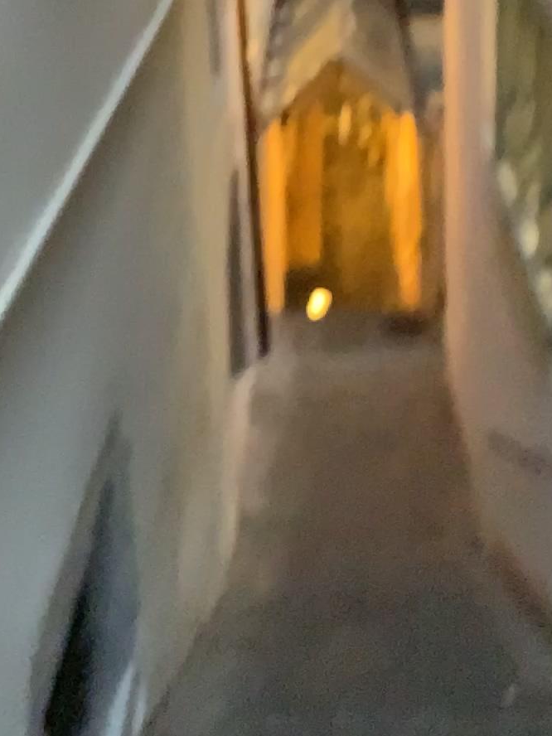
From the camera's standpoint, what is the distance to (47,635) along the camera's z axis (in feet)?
11.1

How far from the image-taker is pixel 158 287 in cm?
477

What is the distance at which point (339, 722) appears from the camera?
466 centimetres

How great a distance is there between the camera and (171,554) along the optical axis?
5.12 metres

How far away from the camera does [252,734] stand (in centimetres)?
455

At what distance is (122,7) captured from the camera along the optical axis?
163 inches

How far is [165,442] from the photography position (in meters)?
4.89

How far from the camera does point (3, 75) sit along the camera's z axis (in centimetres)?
284
